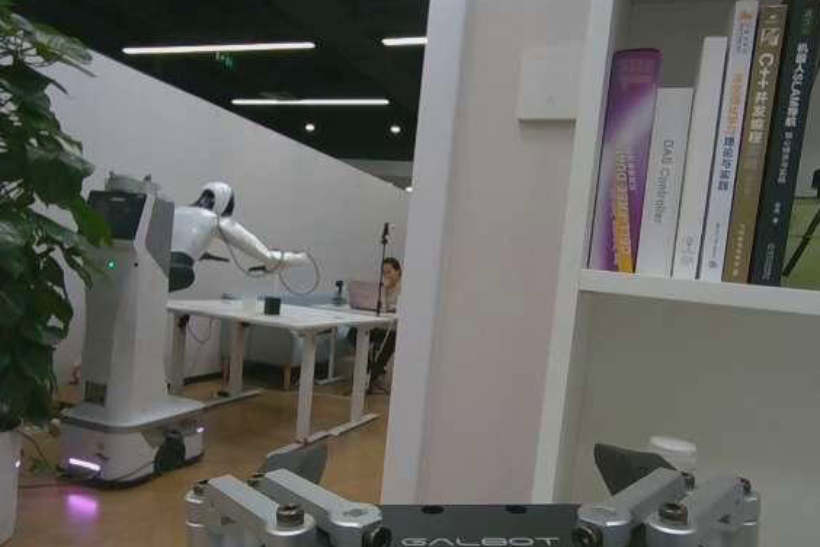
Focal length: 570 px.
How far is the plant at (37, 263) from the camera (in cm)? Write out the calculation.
Actual span ≈ 131.3 cm
Endpoints: (37, 24), (37, 422)
Apparent span = 422 - 24 = 398 px
Depth = focal length * actual span / apparent span = 570 * 131.3 / 398 = 188.0 cm
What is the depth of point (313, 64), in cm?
671.5
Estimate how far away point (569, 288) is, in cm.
48.7
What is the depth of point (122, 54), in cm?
677.4
